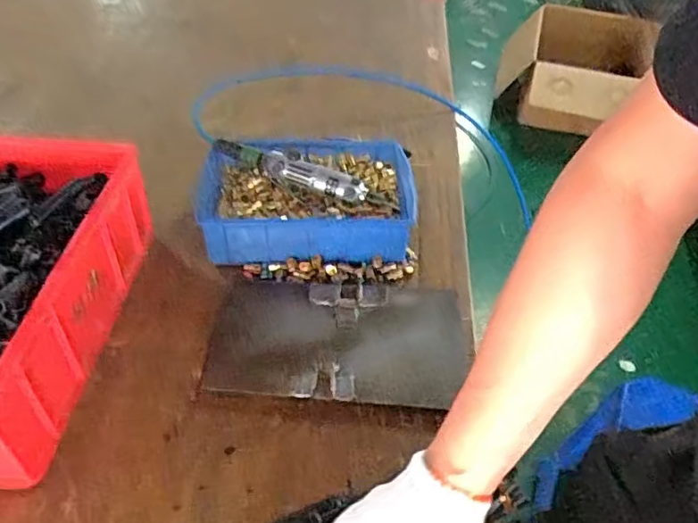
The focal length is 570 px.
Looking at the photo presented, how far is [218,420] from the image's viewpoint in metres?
0.618

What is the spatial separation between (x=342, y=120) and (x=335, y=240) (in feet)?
1.614

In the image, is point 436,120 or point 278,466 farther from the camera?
point 436,120

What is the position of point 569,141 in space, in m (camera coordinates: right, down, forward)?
(0.910, -0.495, 2.369)

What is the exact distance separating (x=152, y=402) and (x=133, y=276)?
193mm

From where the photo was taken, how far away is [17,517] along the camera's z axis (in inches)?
21.07

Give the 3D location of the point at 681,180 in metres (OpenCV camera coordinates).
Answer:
(0.208, -0.050, 0.359)

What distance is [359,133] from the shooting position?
1.205 m

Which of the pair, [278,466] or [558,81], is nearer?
[278,466]

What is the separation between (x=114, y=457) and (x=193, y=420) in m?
0.083

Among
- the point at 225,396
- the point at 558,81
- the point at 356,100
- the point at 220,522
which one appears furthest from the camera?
the point at 558,81

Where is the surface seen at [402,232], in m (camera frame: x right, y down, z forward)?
(0.072, -0.039, 0.780)

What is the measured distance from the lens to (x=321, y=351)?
2.203ft

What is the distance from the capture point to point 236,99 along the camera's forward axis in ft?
3.507

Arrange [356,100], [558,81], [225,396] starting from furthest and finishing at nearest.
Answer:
1. [558,81]
2. [356,100]
3. [225,396]

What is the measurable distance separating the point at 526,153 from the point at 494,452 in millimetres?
2100

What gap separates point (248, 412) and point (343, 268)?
0.244 meters

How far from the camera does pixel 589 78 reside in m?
2.214

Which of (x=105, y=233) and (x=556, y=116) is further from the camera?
(x=556, y=116)

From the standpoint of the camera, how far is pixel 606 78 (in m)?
2.231

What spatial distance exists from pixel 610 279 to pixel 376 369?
0.333 meters

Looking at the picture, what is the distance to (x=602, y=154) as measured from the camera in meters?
0.368

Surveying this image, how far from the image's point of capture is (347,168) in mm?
890
